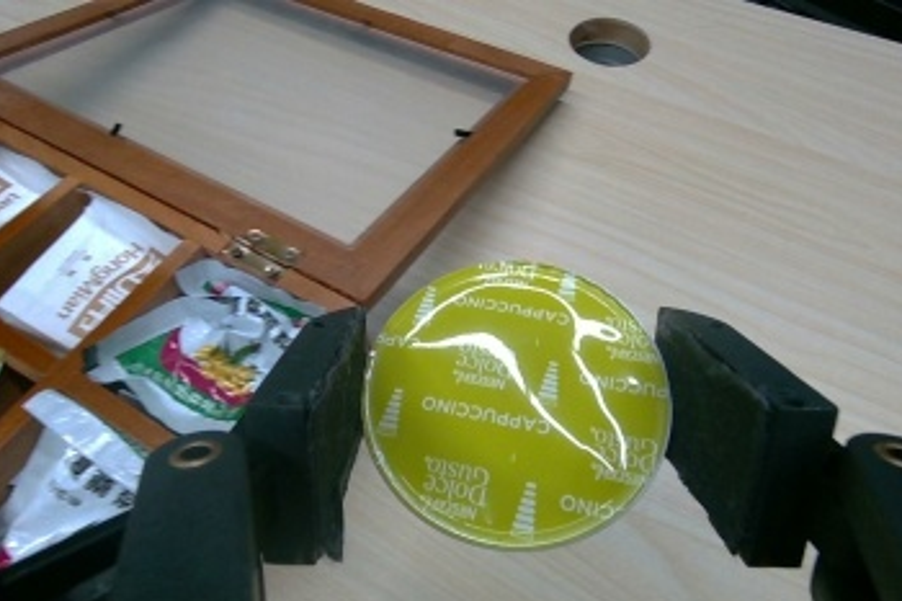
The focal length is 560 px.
If the hand sits mid-frame, which side of it, left or right, has more room to spare because of the metal latch at (253, 251)? Answer: right
If a divider were set up midway between the round yellow-green foil-topped coffee capsule at (516, 395) and the metal latch at (253, 251), which compartment would the metal latch at (253, 251) end up in, from the camera's view: left or right? Answer: left
In a Cartesian frame with y pointing up over the image, would subtracting the y of the metal latch at (253, 251) from the y of the round yellow-green foil-topped coffee capsule at (516, 395) give a positive or negative number? Answer: negative
